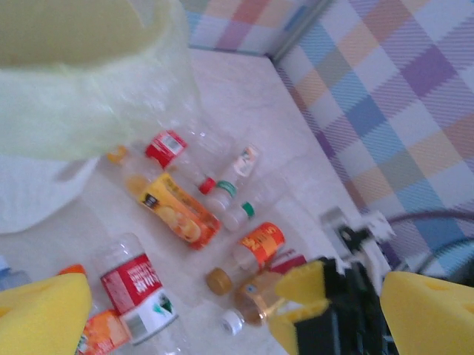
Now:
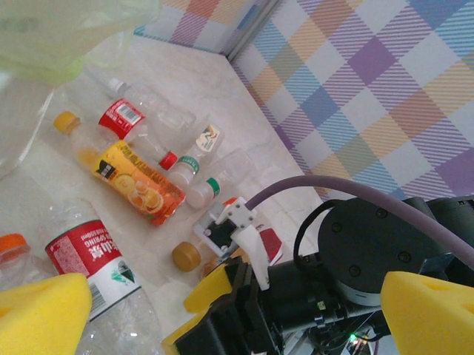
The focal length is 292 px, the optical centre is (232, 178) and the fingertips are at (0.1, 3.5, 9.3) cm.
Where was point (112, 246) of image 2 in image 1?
[154, 280]
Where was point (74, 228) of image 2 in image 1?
[122, 264]
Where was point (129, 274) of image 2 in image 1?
[167, 306]
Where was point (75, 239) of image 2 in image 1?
[123, 273]
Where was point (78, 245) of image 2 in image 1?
[125, 279]
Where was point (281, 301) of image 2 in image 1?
out of view
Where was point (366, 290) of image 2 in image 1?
out of view
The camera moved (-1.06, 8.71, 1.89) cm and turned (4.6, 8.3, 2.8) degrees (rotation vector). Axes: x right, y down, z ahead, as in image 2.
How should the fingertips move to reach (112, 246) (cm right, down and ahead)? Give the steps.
Same point in image 1: (154, 280)
Lens distortion: small
With the camera's turn undone = (154, 280) rotated by (-4.6, -8.3, -2.8) degrees = (109, 318)
Parallax in y = 318 − 246 = 72 px
Pixels from centre = 318 − 178 = 140 px
Depth = (focal length × move down − pixels from centre × move ahead) ÷ parallax = (292 × 8.71 − 140 × 1.89) ÷ 72 = (2543.32 − 264.6) ÷ 72 = 2278.72 ÷ 72 = 31.6 cm
Right of the camera ≈ -13.2 cm
Down from the camera ≈ 7.5 cm
Offset = (right, down, depth) − fingertips = (-13.2, 7.5, 31.6) − (0.1, 3.5, 9.3) = (-13.3, 4.0, 22.3) cm
Between the fingers? no
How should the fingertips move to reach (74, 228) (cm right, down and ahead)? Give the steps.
Same point in image 1: (122, 264)
Lens distortion: small
With the camera's turn undone = (122, 264) rotated by (-4.6, -8.3, -2.8) degrees = (72, 304)
Parallax in y = 304 − 228 = 76 px
Pixels from centre = 304 − 178 = 126 px
Depth = (focal length × move down − pixels from centre × move ahead) ÷ parallax = (292 × 8.71 − 126 × 1.89) ÷ 76 = (2543.32 − 238.14) ÷ 76 = 2305.18 ÷ 76 = 30.3 cm
Right of the camera ≈ -16.6 cm
Down from the camera ≈ 5.3 cm
Offset = (right, down, depth) − fingertips = (-16.6, 5.3, 30.3) − (0.1, 3.5, 9.3) = (-16.7, 1.8, 21.0) cm
Between the fingers? no
